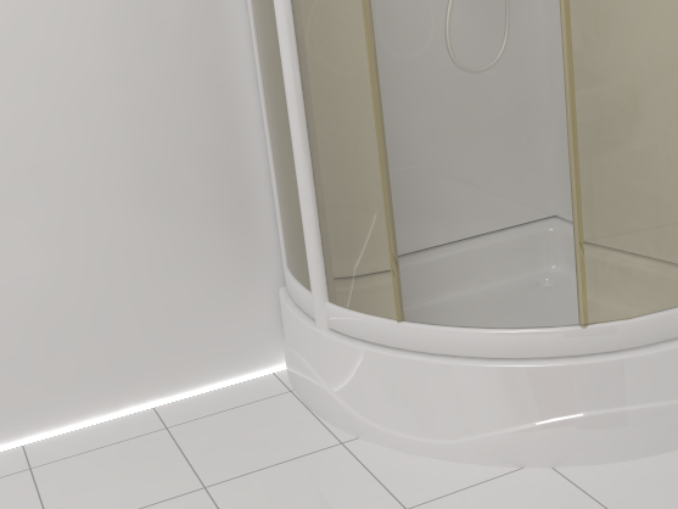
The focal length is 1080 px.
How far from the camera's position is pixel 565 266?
311 centimetres

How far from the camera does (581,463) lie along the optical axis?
2322 millimetres

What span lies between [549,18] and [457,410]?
1211 mm

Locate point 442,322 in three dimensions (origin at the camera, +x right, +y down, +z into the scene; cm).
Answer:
(27, 18, 287)

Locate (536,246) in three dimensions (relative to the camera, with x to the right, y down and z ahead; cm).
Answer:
(57, -2, 311)

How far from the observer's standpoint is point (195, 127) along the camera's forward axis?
8.88 ft

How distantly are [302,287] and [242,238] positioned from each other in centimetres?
26

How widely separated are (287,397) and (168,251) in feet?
1.59

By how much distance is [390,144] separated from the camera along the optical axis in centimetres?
291

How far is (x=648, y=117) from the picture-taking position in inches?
84.3

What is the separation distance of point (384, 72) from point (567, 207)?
699 mm

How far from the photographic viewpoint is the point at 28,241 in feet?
8.58

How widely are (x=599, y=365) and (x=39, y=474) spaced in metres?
1.32

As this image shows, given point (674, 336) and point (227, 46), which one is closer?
point (674, 336)

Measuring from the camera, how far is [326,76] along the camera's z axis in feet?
7.57

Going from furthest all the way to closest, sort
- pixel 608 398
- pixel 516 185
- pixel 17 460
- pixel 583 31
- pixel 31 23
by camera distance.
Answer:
pixel 516 185 > pixel 17 460 > pixel 31 23 > pixel 608 398 > pixel 583 31

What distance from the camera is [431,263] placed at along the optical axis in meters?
2.98

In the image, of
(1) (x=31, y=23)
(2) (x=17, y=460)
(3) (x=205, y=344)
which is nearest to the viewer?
(1) (x=31, y=23)

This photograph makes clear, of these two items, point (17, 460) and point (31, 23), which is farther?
point (17, 460)

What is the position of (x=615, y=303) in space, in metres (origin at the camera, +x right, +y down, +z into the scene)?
(0.57, 0.10, 2.25)

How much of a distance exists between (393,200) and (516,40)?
57 cm

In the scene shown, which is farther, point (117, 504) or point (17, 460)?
point (17, 460)

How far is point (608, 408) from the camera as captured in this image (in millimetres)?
2288
